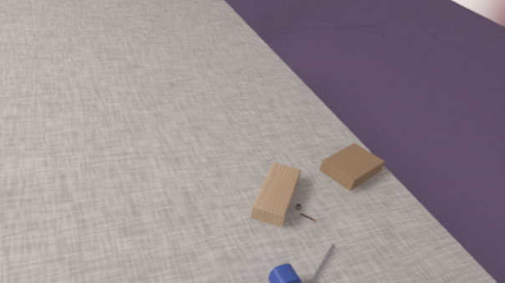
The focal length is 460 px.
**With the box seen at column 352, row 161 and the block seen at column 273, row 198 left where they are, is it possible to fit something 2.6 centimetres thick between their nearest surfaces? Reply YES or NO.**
YES

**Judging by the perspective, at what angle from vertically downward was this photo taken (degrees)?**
56 deg

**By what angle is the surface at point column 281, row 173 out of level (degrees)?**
0 deg

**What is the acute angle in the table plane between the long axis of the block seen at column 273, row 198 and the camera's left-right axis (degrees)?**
73 deg

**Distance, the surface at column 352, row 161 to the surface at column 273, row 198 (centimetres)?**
18.7 centimetres

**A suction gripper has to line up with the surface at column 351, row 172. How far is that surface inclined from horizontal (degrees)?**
0 deg

